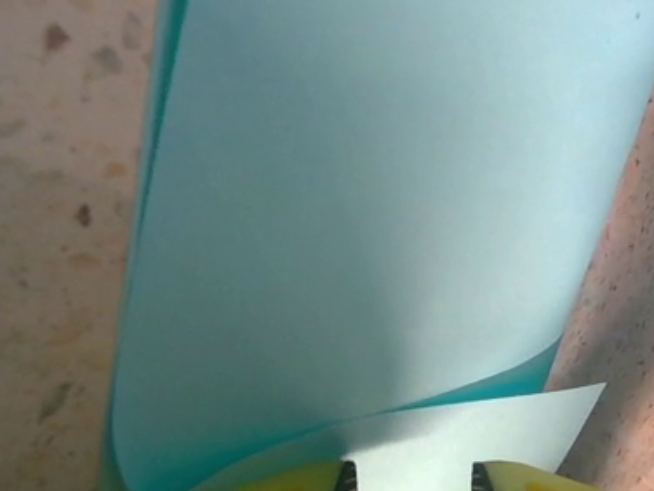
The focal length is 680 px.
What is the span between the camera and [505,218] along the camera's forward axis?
106 mm

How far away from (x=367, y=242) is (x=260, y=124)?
2.4cm

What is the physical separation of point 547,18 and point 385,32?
0.111 ft

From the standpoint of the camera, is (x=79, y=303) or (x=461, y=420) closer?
(x=79, y=303)

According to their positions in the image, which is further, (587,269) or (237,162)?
(587,269)

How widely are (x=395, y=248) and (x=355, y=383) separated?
2.0 cm

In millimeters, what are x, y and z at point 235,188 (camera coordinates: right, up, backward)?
(-9, 6, -68)

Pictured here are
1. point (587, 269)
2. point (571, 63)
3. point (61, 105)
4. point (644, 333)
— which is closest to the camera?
point (61, 105)

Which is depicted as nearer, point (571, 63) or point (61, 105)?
point (61, 105)

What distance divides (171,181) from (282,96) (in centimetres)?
1.4

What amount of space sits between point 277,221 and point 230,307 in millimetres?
10

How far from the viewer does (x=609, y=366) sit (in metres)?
0.17

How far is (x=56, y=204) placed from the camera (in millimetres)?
57

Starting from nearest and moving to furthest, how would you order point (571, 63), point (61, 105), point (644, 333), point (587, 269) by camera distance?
point (61, 105) → point (571, 63) → point (587, 269) → point (644, 333)

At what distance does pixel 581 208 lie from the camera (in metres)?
0.12

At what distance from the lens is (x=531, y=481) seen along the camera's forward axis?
0.08 meters

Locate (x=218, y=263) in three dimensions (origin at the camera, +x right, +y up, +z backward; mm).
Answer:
(-11, -2, -70)

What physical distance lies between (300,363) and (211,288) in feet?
0.06

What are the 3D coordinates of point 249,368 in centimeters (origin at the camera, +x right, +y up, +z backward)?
(-0.9, -1.4, -7.8)

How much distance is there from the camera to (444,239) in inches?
3.79

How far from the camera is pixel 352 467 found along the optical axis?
0.09 metres

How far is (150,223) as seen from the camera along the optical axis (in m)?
0.06

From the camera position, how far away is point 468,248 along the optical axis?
0.10 meters
